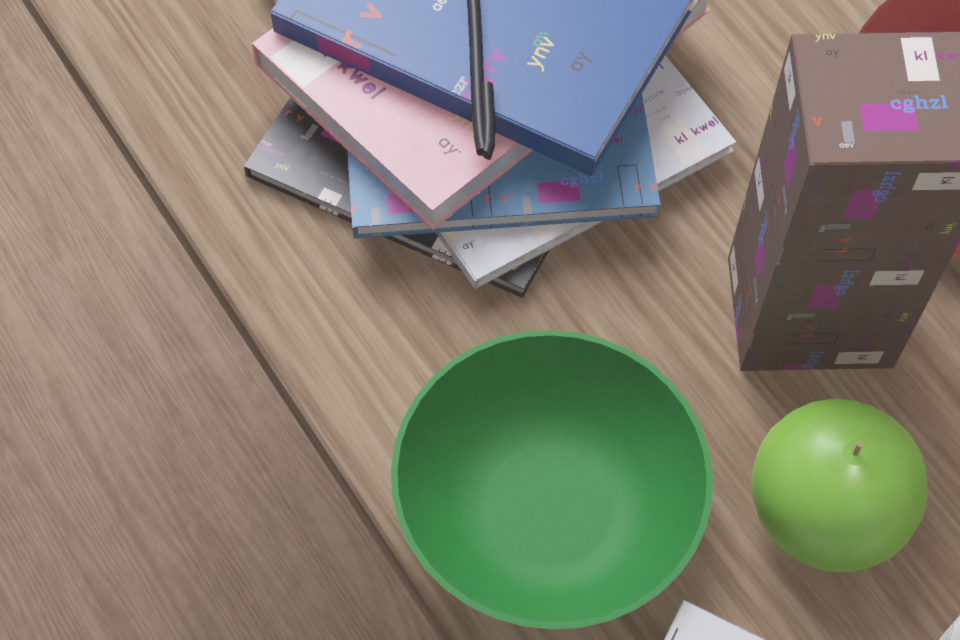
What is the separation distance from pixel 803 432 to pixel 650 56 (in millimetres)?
213

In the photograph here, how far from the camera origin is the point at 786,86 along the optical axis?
70.2 cm

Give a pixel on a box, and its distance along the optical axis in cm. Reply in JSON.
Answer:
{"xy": [849, 202], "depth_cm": 68.6}

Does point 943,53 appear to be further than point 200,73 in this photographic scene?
No

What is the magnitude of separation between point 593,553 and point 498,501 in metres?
0.051

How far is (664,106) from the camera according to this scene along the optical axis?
87.5 cm

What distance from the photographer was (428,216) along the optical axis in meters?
0.823

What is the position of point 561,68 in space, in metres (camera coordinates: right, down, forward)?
(0.041, -0.125, 0.828)

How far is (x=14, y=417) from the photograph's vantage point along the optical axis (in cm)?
183.7

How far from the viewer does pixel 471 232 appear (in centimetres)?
83.7

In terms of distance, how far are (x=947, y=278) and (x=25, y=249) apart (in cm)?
133.2

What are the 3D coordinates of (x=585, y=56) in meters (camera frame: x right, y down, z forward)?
(0.053, -0.132, 0.831)

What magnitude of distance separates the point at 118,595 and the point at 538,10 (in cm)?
108.3

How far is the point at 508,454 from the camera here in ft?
2.619

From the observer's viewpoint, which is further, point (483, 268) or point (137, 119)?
point (137, 119)

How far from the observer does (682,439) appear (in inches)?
30.42

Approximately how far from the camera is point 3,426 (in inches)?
72.13

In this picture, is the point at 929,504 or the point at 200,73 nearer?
the point at 929,504
